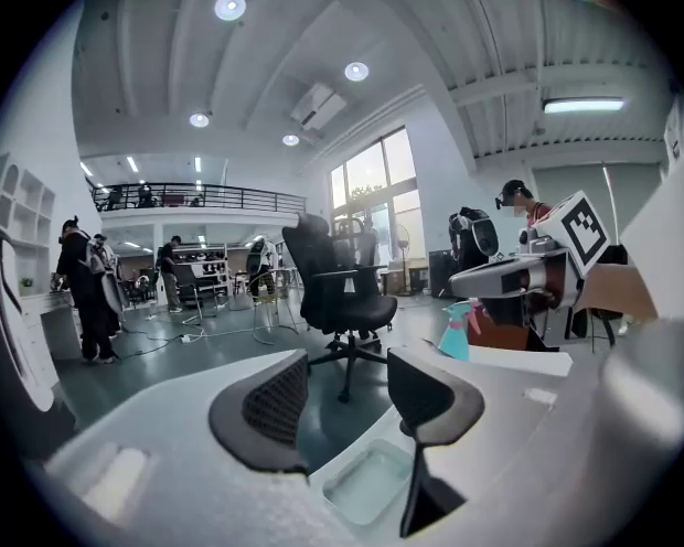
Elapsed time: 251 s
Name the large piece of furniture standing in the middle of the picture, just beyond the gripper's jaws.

A black office chair

Estimate the distance from the camera to the point at (412, 312). Measure in cm. Number only.

231

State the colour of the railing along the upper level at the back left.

The railing is black.

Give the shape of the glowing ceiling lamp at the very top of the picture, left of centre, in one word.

Round

Work out how far the point at (421, 329) is from the camera's viewpoint. Measure in cm. Number only.

171

Between the spray bottle at (457, 331) and the point at (276, 182), which is nearer the lens?

spray bottle at (457, 331)

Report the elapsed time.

The elapsed time is 251 s.

What depth does the camera see the point at (203, 202) at? Measure in cm. Number only.

393

